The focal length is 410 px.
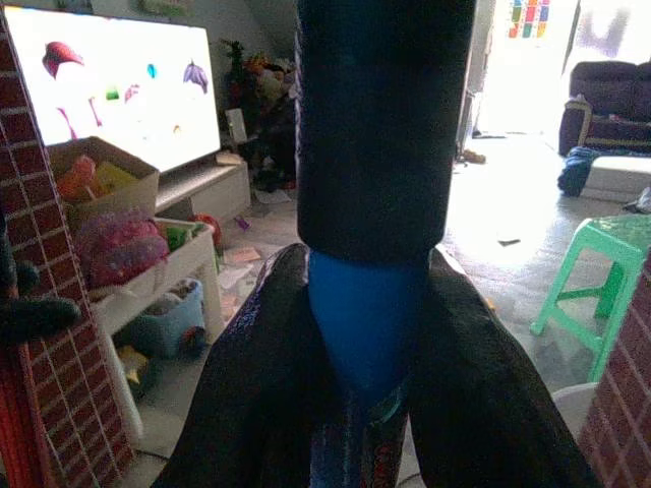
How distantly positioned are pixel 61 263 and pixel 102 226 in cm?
22.4

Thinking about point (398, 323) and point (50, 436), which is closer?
point (398, 323)

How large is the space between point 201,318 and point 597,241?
48.38 inches

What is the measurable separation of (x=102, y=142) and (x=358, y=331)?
1346 millimetres

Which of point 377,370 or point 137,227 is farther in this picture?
point 137,227

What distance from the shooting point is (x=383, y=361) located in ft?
0.214

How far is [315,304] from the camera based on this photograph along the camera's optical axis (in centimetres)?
6.5

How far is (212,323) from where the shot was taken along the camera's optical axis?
4.318 ft

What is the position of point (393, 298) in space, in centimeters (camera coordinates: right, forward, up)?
(1.0, 6.0, -0.8)

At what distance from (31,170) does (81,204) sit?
31.4cm

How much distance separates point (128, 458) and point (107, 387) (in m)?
0.210

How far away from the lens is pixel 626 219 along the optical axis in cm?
119.7

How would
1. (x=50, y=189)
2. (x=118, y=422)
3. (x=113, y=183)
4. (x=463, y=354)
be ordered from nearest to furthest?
(x=463, y=354)
(x=50, y=189)
(x=118, y=422)
(x=113, y=183)

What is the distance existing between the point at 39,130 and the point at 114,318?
17.24 inches

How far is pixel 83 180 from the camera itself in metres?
1.033

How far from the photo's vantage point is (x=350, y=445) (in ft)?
0.243

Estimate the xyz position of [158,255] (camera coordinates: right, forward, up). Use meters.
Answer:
(-0.416, 1.027, -0.038)

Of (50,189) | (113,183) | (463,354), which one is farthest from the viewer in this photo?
(113,183)

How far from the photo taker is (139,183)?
3.682 ft

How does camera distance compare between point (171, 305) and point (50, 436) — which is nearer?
point (50, 436)

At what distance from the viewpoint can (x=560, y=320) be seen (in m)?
1.234

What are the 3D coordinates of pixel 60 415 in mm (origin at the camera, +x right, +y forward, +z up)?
(-492, 768, -325)

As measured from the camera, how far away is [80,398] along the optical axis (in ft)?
2.654
